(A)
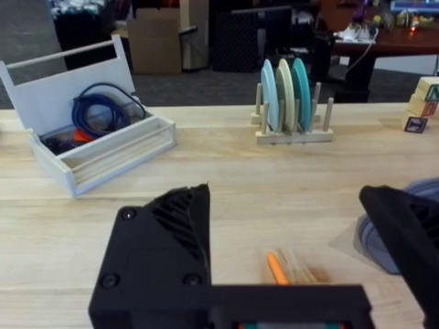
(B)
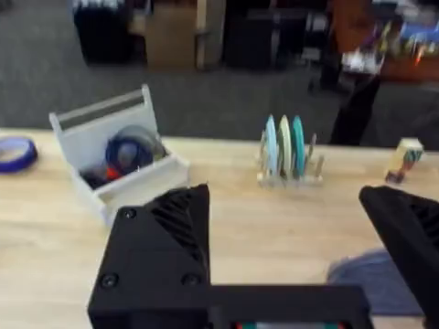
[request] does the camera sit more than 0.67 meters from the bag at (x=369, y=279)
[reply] Nope
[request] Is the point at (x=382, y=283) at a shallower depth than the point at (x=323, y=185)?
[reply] Yep
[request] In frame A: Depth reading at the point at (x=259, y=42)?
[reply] 3.021 meters
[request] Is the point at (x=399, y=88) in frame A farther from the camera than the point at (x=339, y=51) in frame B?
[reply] Yep
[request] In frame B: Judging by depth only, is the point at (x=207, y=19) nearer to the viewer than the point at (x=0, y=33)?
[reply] Yep
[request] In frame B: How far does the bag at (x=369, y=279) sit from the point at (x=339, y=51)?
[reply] 1.403 meters
